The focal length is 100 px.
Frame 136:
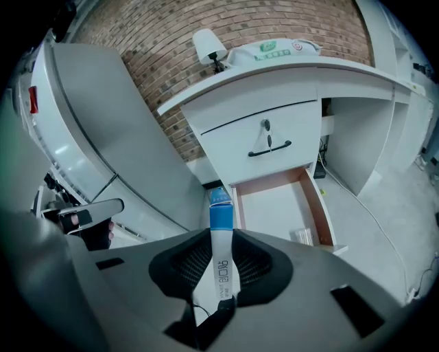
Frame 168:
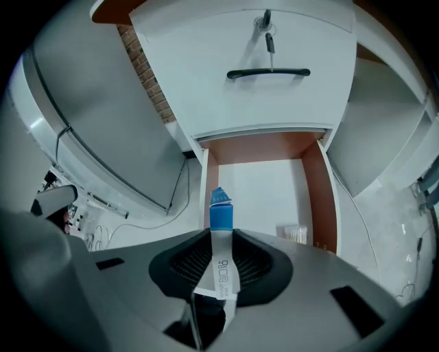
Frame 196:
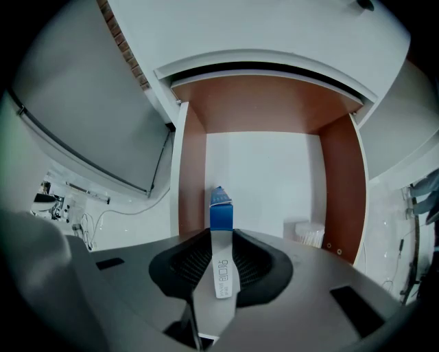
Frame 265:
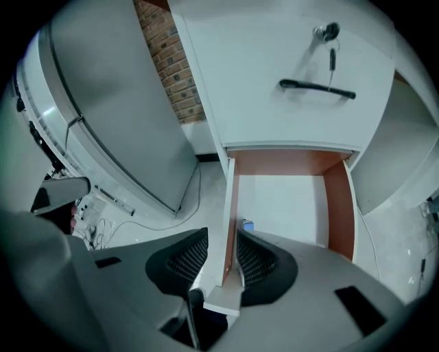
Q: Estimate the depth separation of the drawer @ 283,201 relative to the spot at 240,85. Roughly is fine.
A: 15cm
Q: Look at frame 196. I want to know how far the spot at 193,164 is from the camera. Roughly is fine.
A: 16cm
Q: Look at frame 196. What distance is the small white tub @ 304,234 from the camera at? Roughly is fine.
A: 14cm
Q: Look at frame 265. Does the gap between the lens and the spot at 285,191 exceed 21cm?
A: Yes
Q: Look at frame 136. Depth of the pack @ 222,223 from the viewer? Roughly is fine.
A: 10cm
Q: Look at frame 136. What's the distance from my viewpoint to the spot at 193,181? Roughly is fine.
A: 98cm
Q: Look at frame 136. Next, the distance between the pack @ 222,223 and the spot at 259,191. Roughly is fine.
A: 39cm
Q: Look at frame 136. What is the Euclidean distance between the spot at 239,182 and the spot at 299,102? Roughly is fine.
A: 29cm
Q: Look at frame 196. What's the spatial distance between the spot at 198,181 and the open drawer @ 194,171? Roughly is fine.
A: 2cm
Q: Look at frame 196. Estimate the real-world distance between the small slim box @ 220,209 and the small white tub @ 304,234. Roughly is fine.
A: 17cm
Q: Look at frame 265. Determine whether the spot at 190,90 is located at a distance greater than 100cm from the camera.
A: No
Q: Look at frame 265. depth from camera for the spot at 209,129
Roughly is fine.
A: 74cm
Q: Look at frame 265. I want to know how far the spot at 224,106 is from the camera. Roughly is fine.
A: 14cm
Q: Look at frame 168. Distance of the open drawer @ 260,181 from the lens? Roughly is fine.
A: 29cm
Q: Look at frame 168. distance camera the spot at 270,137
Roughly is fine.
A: 21cm
